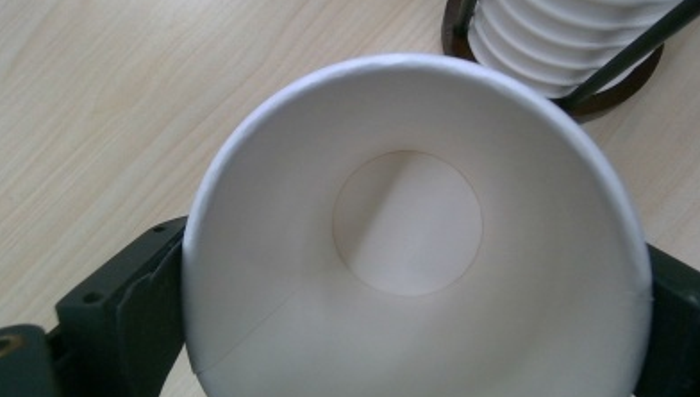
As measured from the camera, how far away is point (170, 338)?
0.064 m

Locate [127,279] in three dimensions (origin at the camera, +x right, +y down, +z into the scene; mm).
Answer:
(-33, 12, 56)

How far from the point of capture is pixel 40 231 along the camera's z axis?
201 mm

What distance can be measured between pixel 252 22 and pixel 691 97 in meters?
0.234

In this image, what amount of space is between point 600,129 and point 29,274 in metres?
0.302

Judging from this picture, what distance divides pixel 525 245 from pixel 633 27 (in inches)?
4.44

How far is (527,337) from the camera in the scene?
0.237ft

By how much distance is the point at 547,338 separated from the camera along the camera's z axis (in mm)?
69

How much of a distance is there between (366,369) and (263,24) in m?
0.203

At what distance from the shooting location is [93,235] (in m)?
0.199

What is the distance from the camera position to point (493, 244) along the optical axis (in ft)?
0.292

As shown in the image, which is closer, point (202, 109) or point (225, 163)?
point (225, 163)

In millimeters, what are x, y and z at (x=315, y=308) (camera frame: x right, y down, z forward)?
(-8, 26, 90)

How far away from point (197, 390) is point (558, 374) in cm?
17.0

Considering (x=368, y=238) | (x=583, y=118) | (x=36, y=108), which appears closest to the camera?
(x=368, y=238)

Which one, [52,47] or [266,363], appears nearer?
[266,363]

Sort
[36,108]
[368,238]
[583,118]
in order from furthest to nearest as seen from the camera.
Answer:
1. [36,108]
2. [583,118]
3. [368,238]

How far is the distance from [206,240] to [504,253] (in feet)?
0.201

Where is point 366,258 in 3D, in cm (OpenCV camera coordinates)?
(0.5, 1.7, 10.7)

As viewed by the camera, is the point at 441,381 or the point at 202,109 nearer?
the point at 441,381

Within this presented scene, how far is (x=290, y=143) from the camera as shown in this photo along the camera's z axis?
0.070 meters

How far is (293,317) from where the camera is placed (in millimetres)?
85

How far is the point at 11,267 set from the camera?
0.197 metres
